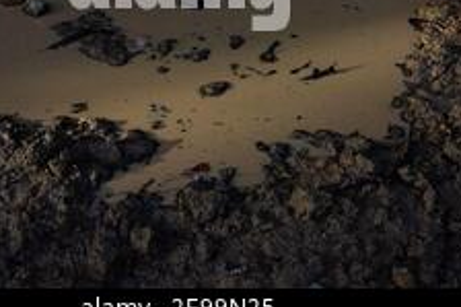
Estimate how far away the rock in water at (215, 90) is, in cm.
374.2
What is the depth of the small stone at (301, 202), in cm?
323.2
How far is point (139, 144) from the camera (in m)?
3.494
